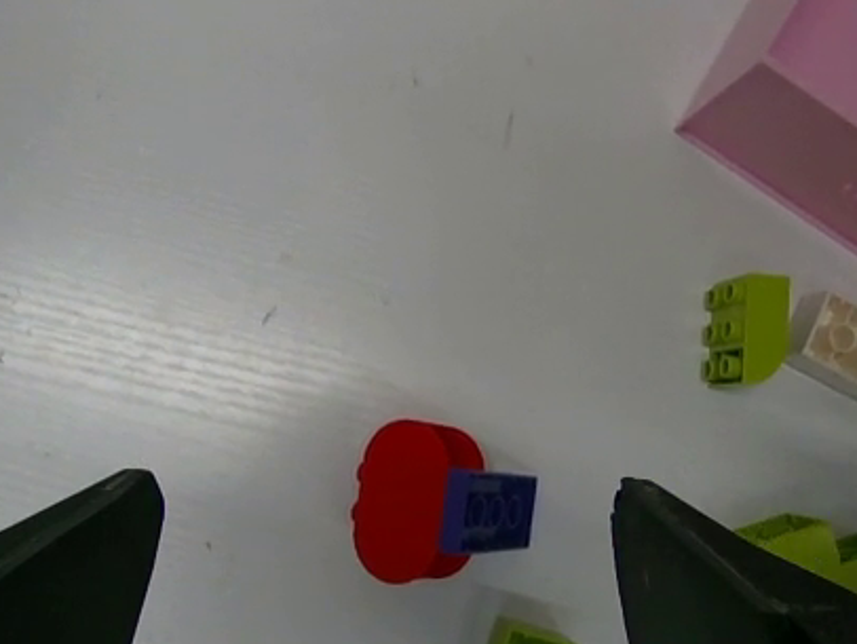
Reading the image from its top edge downward, does the small lime-green lego @ (744, 338) come before the dark blue lego @ (486, 518)?
yes
If paper is unrolled rightward across the image from beyond both, which of the small lime-green lego @ (744, 338) or the dark blue lego @ (486, 518) vanishes under it first?
the dark blue lego
If each half of the frame held a separate inventory, which half's inventory, right or left, would be missing the small lime-green lego @ (744, 338)?
left
